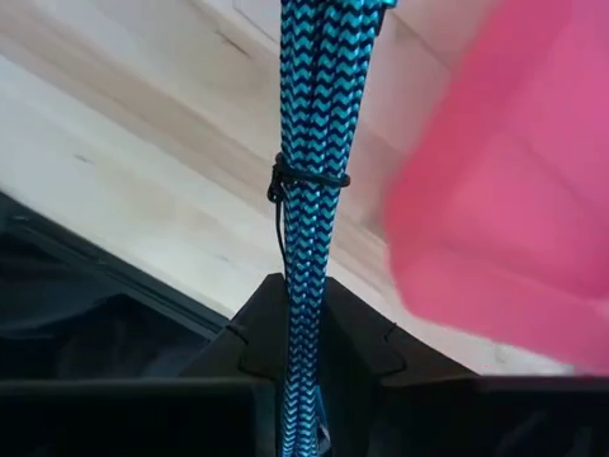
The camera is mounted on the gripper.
> please estimate depth for the spot at pixel (x=341, y=103)
approx. 6.6cm
> depth from camera for the spot at pixel (x=490, y=156)
approx. 22.3cm
> Give me the range from the camera to the spot at pixel (x=494, y=79).
approx. 20.5cm
